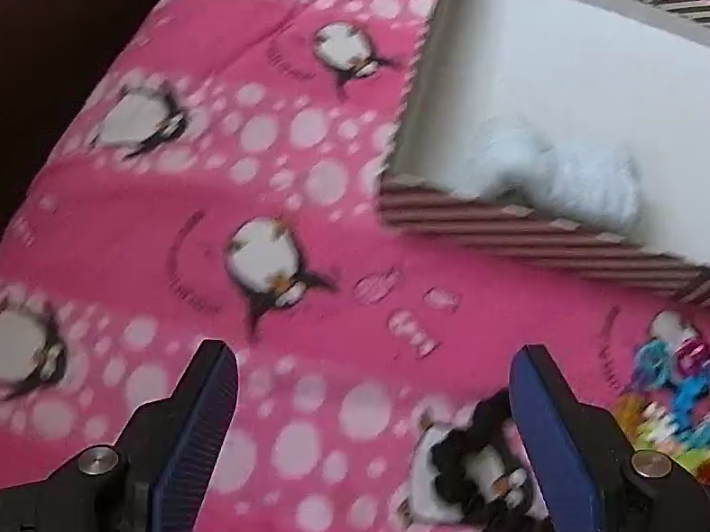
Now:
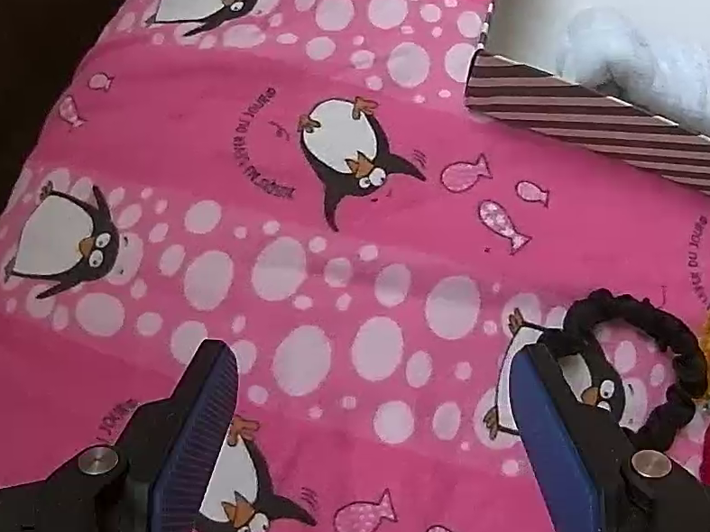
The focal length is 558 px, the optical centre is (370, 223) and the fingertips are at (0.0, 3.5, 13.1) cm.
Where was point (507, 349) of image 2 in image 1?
[417, 446]
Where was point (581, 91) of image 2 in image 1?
[482, 203]
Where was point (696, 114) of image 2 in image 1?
[597, 215]
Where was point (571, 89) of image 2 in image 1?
[472, 203]
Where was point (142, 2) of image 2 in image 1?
[86, 123]
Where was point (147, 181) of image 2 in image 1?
[92, 299]
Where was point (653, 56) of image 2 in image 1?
[554, 161]
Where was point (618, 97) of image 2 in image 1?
[519, 205]
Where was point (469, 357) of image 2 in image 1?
[382, 454]
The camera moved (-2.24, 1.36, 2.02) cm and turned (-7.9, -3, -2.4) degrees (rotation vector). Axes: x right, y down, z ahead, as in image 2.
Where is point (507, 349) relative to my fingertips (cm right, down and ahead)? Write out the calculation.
Same point in image 1: (417, 446)
Lens distortion: small
With the camera's turn undone = (417, 446) rotated by (7.9, 3, 2.4) degrees = (436, 364)
Disparity in x = 436 − 507 = -71 px
Pixels from centre = 436 − 370 = 66 px
Depth = (focal length × move right − pixels from centre × move ahead) / disparity = (558 × (-2.24) − 66 × 2.02) / (-71) = (-1249.92 − 133.32) / (-71) = -1383.24 / (-71) = 19.5 cm
Right of the camera ≈ 5.0 cm
Down from the camera ≈ 4.5 cm
Offset = (right, down, depth) − fingertips = (5.0, 4.5, 19.5) − (0.0, 3.5, 13.1) = (5.0, 1.0, 6.4) cm
Would closing now pinch that exact spot? no
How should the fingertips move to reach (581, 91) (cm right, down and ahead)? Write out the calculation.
Same point in image 1: (482, 203)
Lens distortion: too large to triangulate
Estimated depth ≈ 19.1 cm
Right of the camera ≈ 7.8 cm
Down from the camera ≈ -4.9 cm
Offset = (right, down, depth) − fingertips = (7.8, -4.9, 19.1) − (0.0, 3.5, 13.1) = (7.8, -8.4, 6.0) cm
Would closing now pinch that exact spot? no
